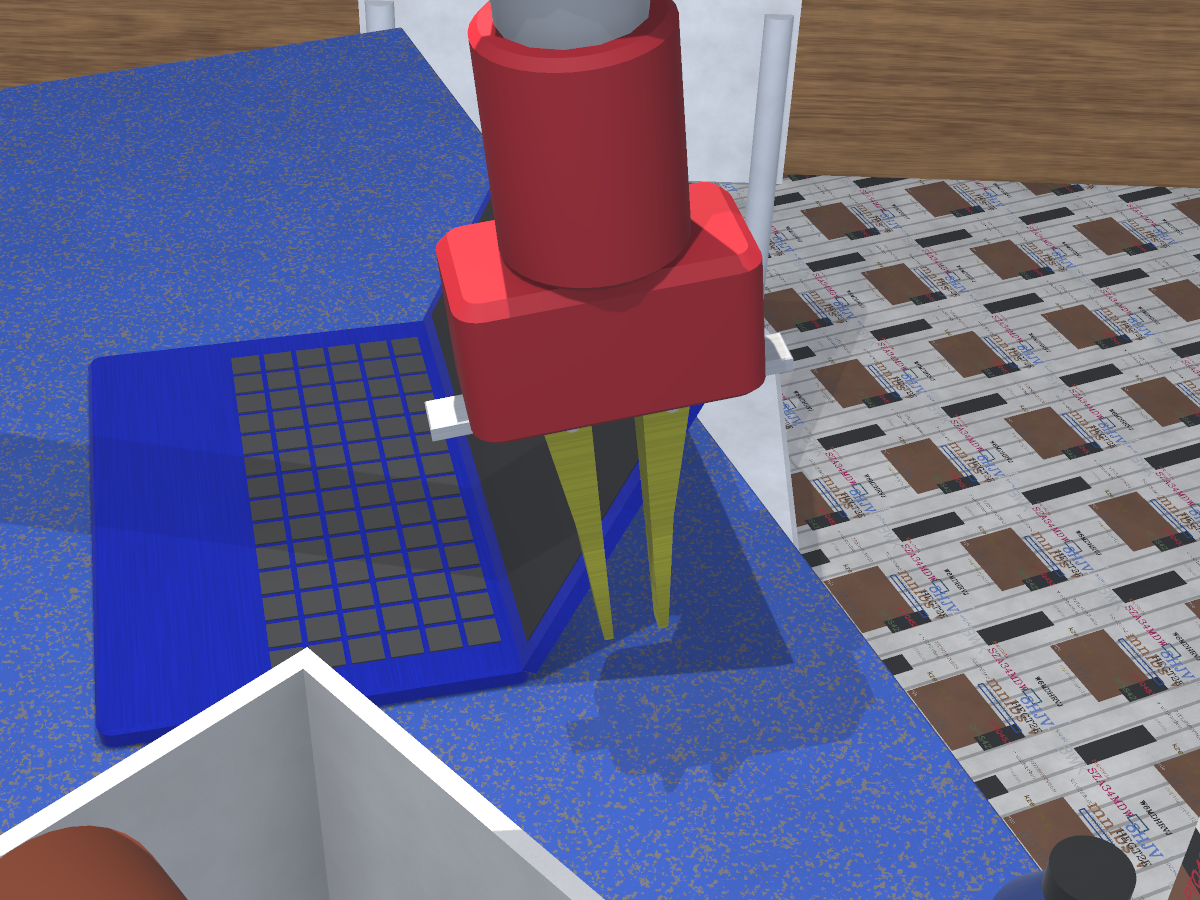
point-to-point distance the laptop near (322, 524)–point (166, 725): 15.1cm
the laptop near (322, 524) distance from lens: 90.5cm
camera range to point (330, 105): 129.2cm
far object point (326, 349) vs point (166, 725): Point (326, 349)
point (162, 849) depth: 59.8cm
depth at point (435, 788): 57.1cm
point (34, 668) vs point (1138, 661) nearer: Point (34, 668)
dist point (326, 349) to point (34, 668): 27.8cm
